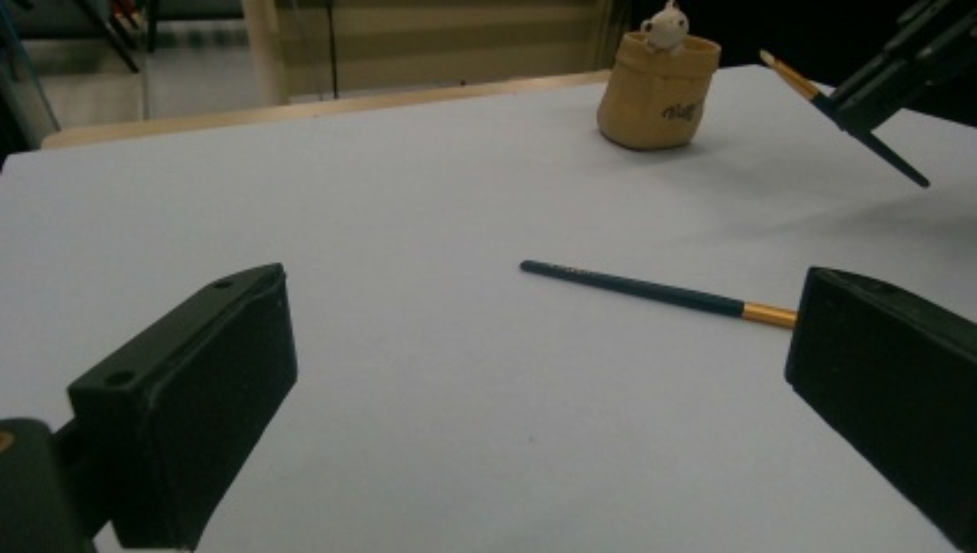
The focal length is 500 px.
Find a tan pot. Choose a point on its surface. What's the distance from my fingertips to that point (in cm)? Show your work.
Where the fingertips would meet: pixel (533, 285), depth ≈ 11.2 cm
Tan pot: pixel (660, 93), depth ≈ 37.8 cm
Ahead = object depth - fingertip depth = 37.8 - 11.2 = 26.6 cm
Right of the fingertips ≈ 12.0 cm
Down from the fingertips ≈ -14.1 cm
Straight-line distance = √(ahead² + right² + down²) = √(26.6² + 12.0² + (-14.1)²) = 32.4 cm
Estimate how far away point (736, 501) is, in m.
0.166
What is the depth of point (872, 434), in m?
0.075
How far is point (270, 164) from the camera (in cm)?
34.2
